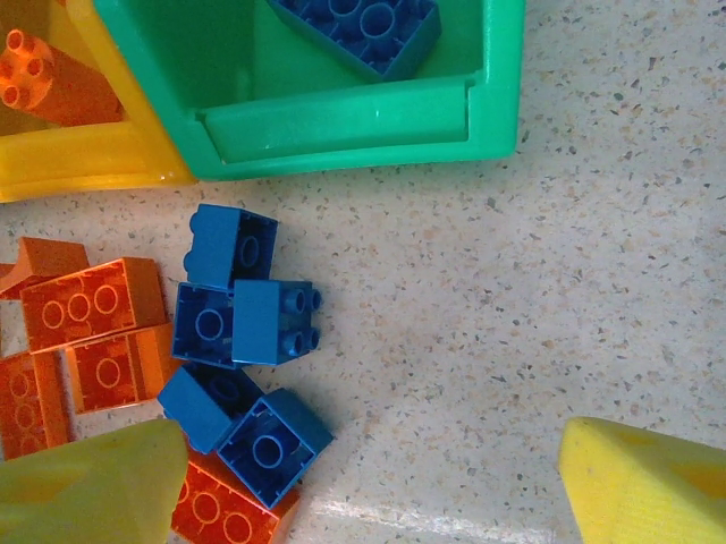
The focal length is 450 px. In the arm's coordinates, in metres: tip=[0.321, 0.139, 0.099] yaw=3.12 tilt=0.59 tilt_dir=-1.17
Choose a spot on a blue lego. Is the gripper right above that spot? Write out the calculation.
Blue lego: pixel (270, 448)
Going straight down, the gripper lands at: (429, 377)
Error right in the picture ≈ -0.062 m
Error up in the picture ≈ -0.028 m
Picture right, in the arm's axes = (cos(yaw), sin(yaw)) = (cos(3.12), sin(3.12)) = (-1.000, 0.022)
Picture up, in the arm's axes = (-sin(yaw), cos(yaw)) = (-0.022, -1.000)
Move = error right · picture right + error up · picture up = -0.062 · (-1.000, 0.022) + (-0.028) · (-0.022, -1.000) = (0.063, 0.027) m
Goal = tip + move = (0.321, 0.139) + (0.063, 0.027) = (0.384, 0.166) m
Distance to move = √(0.063² + 0.027²) = 0.069 m
Lined up (within 0.02 m)? 0.069 ≥ 0.02, so no
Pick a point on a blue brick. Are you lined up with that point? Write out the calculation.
Blue brick: pixel (233, 243)
Going straight down, the gripper lands at: (429, 377)
Error right in the picture ≈ -0.069 m
Error up in the picture ≈ 0.053 m
Picture right, in the arm's axes = (cos(yaw), sin(yaw)) = (cos(3.12), sin(3.12)) = (-1.000, 0.022)
Picture up, in the arm's axes = (-sin(yaw), cos(yaw)) = (-0.022, -1.000)
Move = error right · picture right + error up · picture up = -0.069 · (-1.000, 0.022) + 0.053 · (-0.022, -1.000) = (0.068, -0.055) m
Goal = tip + move = (0.321, 0.139) + (0.068, -0.055) = (0.389, 0.084) m
Distance to move = √(0.068² + (-0.055)²) = 0.087 m
Lined up (within 0.02 m)? 0.087 ≥ 0.02, so no
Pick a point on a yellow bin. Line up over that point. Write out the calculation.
Yellow bin: pixel (47, 159)
Going straight down, the gripper lands at: (429, 377)
Error right in the picture ≈ -0.149 m
Error up in the picture ≈ 0.090 m
Picture right, in the arm's axes = (cos(yaw), sin(yaw)) = (cos(3.12), sin(3.12)) = (-1.000, 0.022)
Picture up, in the arm's axes = (-sin(yaw), cos(yaw)) = (-0.022, -1.000)
Move = error right · picture right + error up · picture up = -0.149 · (-1.000, 0.022) + 0.090 · (-0.022, -1.000) = (0.147, -0.093) m
Goal = tip + move = (0.321, 0.139) + (0.147, -0.093) = (0.468, 0.046) m
Distance to move = √(0.147² + (-0.093)²) = 0.174 m
Lined up already (within 0.02 m)? 0.174 ≥ 0.02, so no
